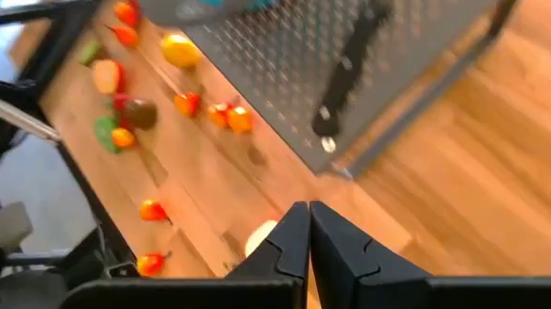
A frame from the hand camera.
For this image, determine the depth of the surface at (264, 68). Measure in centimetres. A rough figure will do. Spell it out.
Twenty-six centimetres.
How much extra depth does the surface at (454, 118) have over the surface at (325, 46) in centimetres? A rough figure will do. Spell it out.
Eight centimetres.
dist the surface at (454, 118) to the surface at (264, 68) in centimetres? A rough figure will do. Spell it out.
Twenty-one centimetres.
